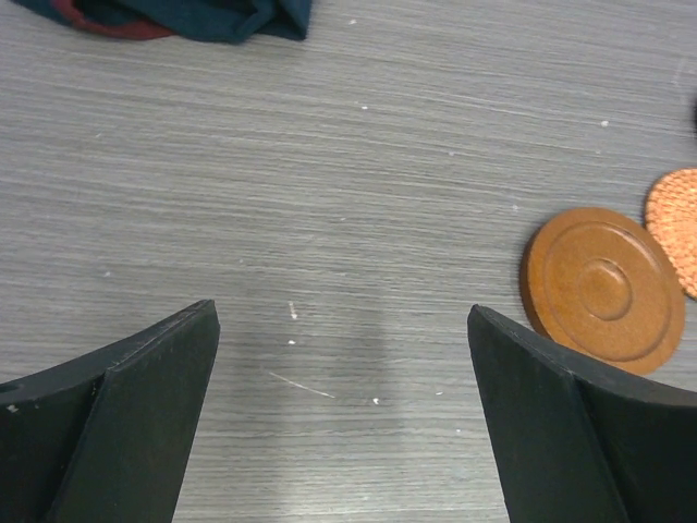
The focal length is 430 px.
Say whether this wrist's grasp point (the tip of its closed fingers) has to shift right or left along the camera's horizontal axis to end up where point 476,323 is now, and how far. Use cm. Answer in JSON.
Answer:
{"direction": "right", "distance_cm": 4.4}

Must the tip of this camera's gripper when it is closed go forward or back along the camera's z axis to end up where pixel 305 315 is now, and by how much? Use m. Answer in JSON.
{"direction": "forward", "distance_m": 0.089}

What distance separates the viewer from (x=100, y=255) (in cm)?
22.9

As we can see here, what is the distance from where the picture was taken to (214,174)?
0.831ft

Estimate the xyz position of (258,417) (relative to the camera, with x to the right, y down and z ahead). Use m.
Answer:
(-0.046, 0.080, 0.219)

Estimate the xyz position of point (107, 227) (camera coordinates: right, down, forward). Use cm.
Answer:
(-13.3, -2.0, 23.4)

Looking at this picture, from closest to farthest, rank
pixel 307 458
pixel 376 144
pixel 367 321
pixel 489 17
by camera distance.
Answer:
pixel 307 458, pixel 367 321, pixel 376 144, pixel 489 17

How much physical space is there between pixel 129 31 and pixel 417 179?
20.6 cm

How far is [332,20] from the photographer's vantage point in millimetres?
303

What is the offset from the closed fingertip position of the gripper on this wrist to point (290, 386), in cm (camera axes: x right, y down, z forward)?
(-2.9, 4.8, 7.7)

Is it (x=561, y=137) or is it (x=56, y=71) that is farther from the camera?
(x=561, y=137)

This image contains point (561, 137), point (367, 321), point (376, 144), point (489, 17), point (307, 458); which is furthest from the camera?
point (489, 17)

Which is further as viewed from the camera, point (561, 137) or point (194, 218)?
point (561, 137)

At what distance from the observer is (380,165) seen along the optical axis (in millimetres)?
274

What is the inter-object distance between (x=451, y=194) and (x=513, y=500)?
20.0 cm

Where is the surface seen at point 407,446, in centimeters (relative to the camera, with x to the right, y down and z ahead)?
(3.2, 9.8, 22.7)

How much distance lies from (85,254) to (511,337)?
21.9 cm

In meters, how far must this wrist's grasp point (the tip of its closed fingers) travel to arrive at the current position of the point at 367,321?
0.096

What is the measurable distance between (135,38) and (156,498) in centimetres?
27.7

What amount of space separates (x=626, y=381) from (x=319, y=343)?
0.171 m

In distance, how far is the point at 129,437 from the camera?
0.291 ft

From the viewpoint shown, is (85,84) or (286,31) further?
(286,31)

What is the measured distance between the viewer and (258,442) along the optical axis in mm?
215

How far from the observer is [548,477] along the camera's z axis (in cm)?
9.0

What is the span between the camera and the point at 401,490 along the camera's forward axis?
0.220 meters

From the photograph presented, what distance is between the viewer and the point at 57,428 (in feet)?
0.219

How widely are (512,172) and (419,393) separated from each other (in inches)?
6.36
